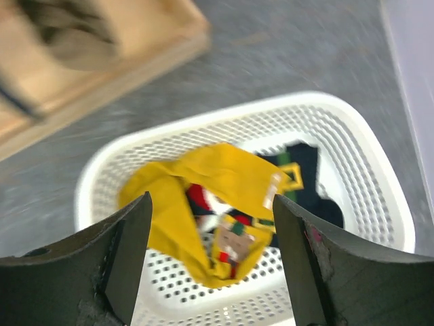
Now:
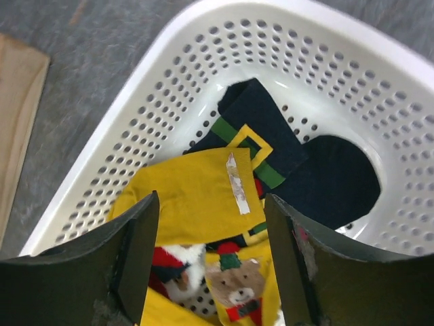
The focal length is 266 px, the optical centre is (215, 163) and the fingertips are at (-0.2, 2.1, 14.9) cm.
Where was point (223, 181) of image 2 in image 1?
[265, 181]
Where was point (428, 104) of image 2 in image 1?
[391, 210]
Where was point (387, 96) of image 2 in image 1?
[374, 197]
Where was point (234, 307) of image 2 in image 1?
[226, 253]
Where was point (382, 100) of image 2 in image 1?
[370, 198]
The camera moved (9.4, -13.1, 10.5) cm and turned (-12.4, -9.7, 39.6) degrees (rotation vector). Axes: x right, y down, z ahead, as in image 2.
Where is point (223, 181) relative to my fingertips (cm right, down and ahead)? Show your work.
Match in image 1: (265, 181)
Lens distortion: small
With the camera's turn undone = (265, 181) rotated by (12.4, 9.7, -39.6) degrees = (292, 72)
Parallax in y = 72 - 181 = -109 px
Pixels from centre = 72 - 163 = -91 px
Depth = (focal length * move down - pixels from centre * move ahead) / parallax = (266 * (-13.1) - (-91) * 10.5) / (-109) = (-3484.6 - (-955.5)) / (-109) = -2529.1 / (-109) = 23.2 cm
Right of the camera = (x - centre x) * depth / focal length = (223 - 215) * 23.2 / 266 = 0.7 cm
Down from the camera = (y - centre y) * depth / focal length = (181 - 163) * 23.2 / 266 = 1.6 cm
From the fingertips = (right, down, depth) - fingertips = (0.7, 1.6, 23.2) - (-0.2, 2.1, 14.9) = (0.9, -0.5, 8.3) cm
Would the fingertips close on that exact spot? no
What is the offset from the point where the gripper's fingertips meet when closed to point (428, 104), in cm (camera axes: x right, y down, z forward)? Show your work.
Match in image 1: (391, 210)
Lens distortion: small
With the camera's turn undone = (391, 210) rotated by (12.4, 9.7, -39.6) degrees = (436, -3)
Parallax in y = -3 - 104 = -107 px
Pixels from centre = -3 - 163 = -166 px
Depth = (focal length * move down - pixels from centre * move ahead) / parallax = (266 * (-13.1) - (-166) * 10.5) / (-107) = (-3484.6 - (-1743)) / (-107) = -1741.6 / (-107) = 16.3 cm
Right of the camera = (x - centre x) * depth / focal length = (428 - 215) * 16.3 / 266 = 13.1 cm
Down from the camera = (y - centre y) * depth / focal length = (104 - 163) * 16.3 / 266 = -3.6 cm
From the fingertips = (right, down, depth) - fingertips = (13.1, -3.6, 16.3) - (-0.2, 2.1, 14.9) = (13.3, -5.7, 1.4) cm
Would the fingertips close on that exact spot? no
